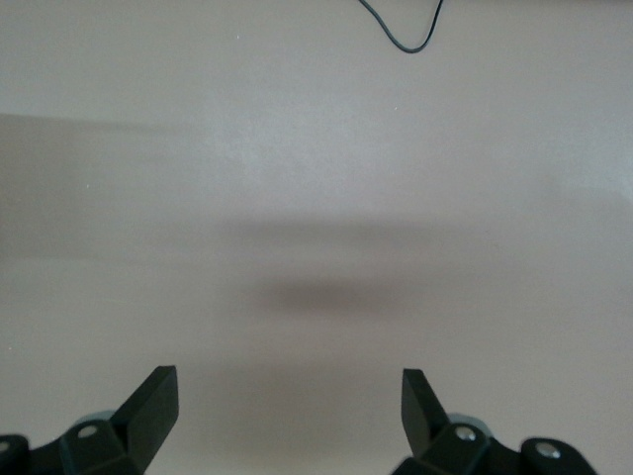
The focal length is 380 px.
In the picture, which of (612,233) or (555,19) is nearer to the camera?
(555,19)

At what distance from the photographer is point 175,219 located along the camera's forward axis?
19.16 inches

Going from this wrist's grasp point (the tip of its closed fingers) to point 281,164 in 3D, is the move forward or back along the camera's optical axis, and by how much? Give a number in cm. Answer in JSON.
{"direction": "forward", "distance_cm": 31.6}

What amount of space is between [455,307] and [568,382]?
20.4 centimetres

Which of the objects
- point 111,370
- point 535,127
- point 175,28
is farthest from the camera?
point 111,370

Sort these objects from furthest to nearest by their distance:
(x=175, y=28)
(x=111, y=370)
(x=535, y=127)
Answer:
(x=111, y=370)
(x=535, y=127)
(x=175, y=28)

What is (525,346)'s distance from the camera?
20.77 inches

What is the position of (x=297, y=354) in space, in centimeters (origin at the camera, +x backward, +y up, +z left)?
(-52.0, -15.7, 3.0)

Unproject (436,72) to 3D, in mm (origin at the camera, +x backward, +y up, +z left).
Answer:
(-468, 205, -145)

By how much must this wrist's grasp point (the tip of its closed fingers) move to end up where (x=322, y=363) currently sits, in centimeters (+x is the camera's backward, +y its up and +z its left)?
(-35.9, -11.1, -1.6)

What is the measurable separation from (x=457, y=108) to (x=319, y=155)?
182 mm

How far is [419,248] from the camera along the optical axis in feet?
1.647

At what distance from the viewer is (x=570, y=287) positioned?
1.693ft

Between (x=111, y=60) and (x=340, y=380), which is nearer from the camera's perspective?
(x=111, y=60)

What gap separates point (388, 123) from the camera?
47.6 centimetres

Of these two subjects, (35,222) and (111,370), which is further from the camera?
(111,370)

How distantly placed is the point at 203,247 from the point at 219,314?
0.299ft

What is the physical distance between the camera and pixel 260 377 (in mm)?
523

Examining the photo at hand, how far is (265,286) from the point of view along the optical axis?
504 millimetres

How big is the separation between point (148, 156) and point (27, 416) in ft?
1.304

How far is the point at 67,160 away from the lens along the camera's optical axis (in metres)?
0.472

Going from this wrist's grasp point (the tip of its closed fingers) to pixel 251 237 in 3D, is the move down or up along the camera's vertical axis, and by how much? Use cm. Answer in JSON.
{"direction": "up", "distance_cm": 6.1}

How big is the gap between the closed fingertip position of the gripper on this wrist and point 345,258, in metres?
0.342

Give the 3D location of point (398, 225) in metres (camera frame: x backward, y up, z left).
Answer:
(-0.496, 0.018, -0.102)

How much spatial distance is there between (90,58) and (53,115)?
0.270ft

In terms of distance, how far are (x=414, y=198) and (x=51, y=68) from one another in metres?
0.470

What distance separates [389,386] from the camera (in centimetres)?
53.1
